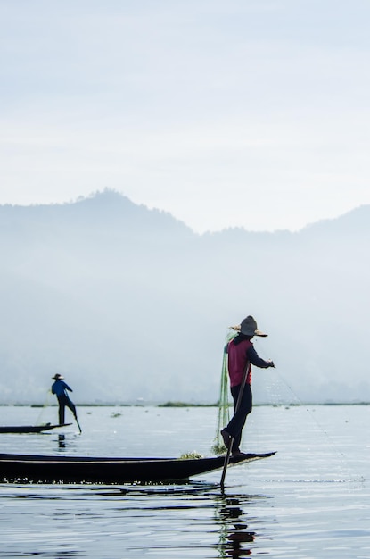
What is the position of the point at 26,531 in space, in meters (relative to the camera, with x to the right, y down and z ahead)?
(-2.37, 3.76, 17.70)

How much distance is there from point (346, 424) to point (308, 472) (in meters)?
49.8

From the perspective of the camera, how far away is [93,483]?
24688 mm

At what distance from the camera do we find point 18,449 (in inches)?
1511

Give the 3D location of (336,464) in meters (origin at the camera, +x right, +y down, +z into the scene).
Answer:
(4.30, 5.25, 33.66)

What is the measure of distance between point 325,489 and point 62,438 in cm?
2379

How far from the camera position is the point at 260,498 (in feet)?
73.8

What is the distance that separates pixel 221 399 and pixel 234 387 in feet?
5.53

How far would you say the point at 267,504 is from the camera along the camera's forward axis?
21453 millimetres

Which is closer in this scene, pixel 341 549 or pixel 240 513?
pixel 341 549

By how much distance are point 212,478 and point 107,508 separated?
661cm

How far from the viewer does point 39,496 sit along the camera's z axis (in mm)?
22672

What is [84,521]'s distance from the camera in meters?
18.9

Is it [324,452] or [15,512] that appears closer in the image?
[15,512]

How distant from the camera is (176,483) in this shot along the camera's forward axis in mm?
24969

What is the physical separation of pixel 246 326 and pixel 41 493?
5218 millimetres

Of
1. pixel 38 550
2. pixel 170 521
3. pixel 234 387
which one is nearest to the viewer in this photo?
pixel 38 550

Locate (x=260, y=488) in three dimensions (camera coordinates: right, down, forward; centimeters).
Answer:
(159, 438, 2495)

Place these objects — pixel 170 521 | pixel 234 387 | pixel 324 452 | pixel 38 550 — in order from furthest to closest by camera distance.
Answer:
pixel 324 452 → pixel 234 387 → pixel 170 521 → pixel 38 550

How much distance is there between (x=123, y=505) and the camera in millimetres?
21094

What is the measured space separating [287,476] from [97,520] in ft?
33.4

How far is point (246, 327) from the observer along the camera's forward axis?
23750mm

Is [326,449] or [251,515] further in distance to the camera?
[326,449]
